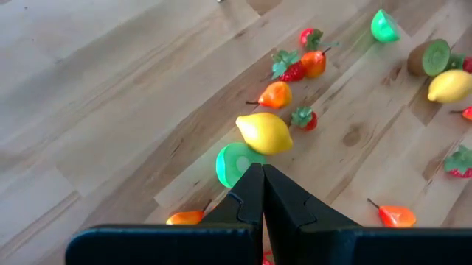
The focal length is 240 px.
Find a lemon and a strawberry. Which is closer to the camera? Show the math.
Lemon: at (262, 127), depth ≈ 24.1 cm
Strawberry: at (458, 163), depth ≈ 29.8 cm
Compare the depths: 24.1 < 29.8
Answer: lemon
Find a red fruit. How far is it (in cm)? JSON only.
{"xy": [293, 74], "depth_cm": 28.6}
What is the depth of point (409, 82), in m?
0.34
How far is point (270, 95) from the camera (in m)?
0.27
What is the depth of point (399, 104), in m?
0.33
